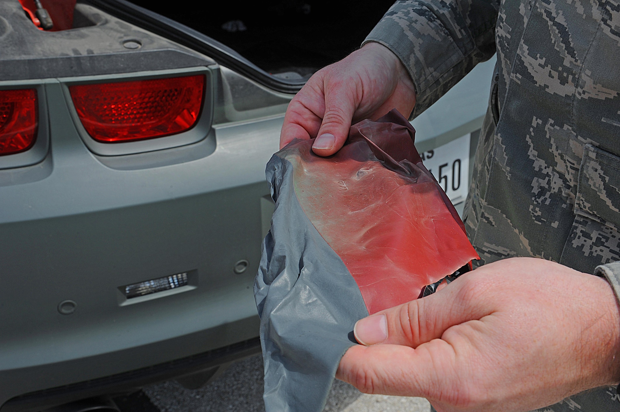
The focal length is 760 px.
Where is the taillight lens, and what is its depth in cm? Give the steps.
Pixel: (139, 107)
Edges: (77, 112), (201, 101)
Span in pixels = sqrt((201 - 77)**2 + (112 - 101)**2) = 124 px
Actual span ~ 17.9 cm
Depth = focal length * actual span / span in pixels = 760 * 17.9 / 124 = 109.7 cm
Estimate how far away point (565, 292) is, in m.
0.745
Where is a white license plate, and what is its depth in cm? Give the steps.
Pixel: (450, 167)
Edges: (447, 143), (455, 203)
Span in pixels = sqrt((455 - 447)**2 + (203 - 143)**2) = 61 px
Actual span ~ 10.9 cm
Depth = focal length * actual span / span in pixels = 760 * 10.9 / 61 = 135.8 cm
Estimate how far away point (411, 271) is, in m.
0.858
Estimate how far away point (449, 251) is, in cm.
89.2
